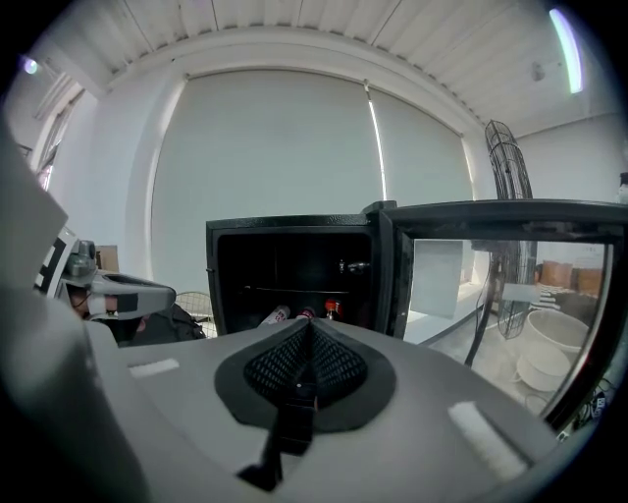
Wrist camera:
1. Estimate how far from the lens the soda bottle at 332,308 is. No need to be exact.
The camera is 41cm from the soda bottle at 332,308.
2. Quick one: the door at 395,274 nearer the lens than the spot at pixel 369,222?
Yep.
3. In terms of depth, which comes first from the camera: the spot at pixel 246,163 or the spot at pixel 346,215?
Pretty sure it's the spot at pixel 346,215.
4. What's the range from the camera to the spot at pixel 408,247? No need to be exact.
The camera is 21cm from the spot at pixel 408,247.
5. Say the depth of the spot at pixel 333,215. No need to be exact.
Estimated at 29cm.
